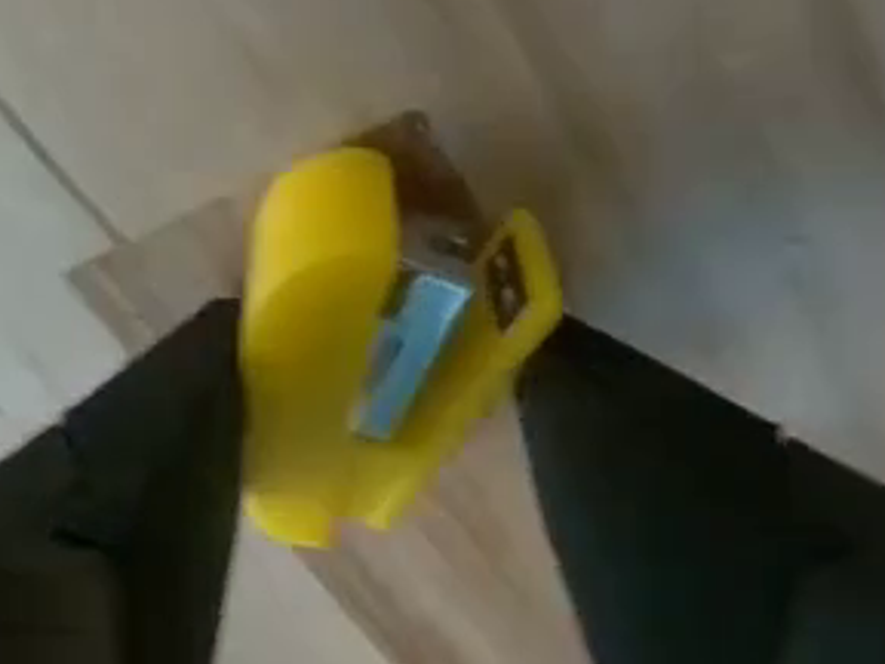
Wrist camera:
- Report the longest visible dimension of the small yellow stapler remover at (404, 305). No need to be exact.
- 3 centimetres
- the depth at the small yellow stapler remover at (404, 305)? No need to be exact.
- 8 centimetres
